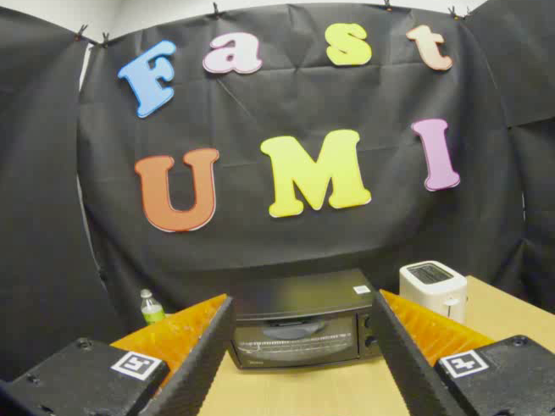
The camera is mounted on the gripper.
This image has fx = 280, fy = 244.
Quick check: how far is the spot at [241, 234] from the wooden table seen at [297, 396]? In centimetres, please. 59.0 cm
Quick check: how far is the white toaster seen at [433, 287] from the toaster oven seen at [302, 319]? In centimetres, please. 30.7 cm
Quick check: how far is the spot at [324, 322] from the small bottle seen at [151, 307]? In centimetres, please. 44.0 cm
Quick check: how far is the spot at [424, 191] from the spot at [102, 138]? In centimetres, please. 122.7 cm
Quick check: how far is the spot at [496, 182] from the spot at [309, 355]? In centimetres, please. 102.0 cm
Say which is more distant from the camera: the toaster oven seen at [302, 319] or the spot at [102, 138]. The spot at [102, 138]
